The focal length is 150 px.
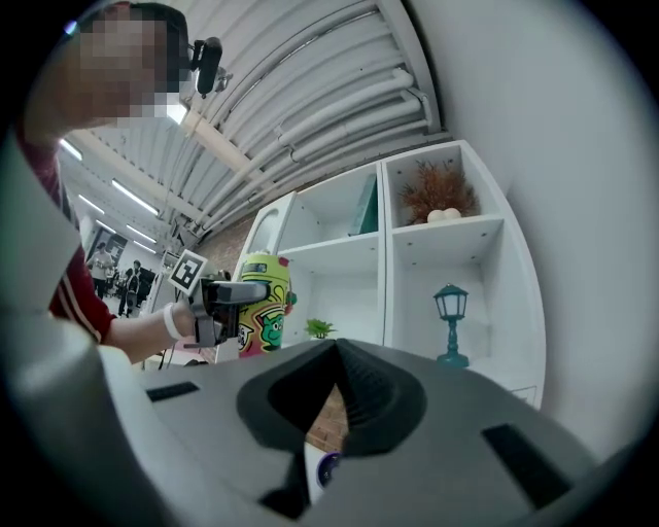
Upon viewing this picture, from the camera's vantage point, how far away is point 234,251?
5.377 ft

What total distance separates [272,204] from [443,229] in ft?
2.538

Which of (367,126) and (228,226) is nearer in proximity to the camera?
(367,126)

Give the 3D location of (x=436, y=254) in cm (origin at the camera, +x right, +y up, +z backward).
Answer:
(29.7, 2.0, -40.4)

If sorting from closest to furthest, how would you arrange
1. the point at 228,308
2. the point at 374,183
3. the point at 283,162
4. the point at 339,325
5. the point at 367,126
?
the point at 228,308, the point at 374,183, the point at 339,325, the point at 367,126, the point at 283,162

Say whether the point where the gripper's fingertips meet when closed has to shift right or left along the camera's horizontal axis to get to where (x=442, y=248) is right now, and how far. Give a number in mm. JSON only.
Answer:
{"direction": "right", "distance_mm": 301}

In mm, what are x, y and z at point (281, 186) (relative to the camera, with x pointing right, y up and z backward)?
(-547, 790, -1499)

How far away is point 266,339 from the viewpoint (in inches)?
8.21

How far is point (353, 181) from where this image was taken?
58.7cm

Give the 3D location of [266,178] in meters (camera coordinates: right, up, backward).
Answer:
(-0.653, 0.807, -1.332)

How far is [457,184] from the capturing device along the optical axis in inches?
14.43

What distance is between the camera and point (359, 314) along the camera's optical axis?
56.0 cm

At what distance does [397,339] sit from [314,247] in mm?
340

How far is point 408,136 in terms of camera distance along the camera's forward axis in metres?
0.929

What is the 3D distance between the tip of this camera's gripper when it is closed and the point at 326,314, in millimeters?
549

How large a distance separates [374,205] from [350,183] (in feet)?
0.703

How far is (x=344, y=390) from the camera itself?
9.1 centimetres

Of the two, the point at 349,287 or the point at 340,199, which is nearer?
the point at 349,287

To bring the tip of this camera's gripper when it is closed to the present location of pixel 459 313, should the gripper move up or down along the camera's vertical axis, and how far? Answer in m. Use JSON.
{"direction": "down", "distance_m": 0.063}

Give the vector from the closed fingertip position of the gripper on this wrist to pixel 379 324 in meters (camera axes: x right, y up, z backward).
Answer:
(0.097, -0.072, -0.182)

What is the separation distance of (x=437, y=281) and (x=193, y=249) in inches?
198.03

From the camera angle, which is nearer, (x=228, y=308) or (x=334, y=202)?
(x=228, y=308)

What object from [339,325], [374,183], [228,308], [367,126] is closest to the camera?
[228,308]

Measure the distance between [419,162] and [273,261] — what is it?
555 mm

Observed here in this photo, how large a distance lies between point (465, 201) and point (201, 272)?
2.174 ft

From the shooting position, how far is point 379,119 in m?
0.767

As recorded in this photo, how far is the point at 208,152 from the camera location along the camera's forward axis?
1.439 meters
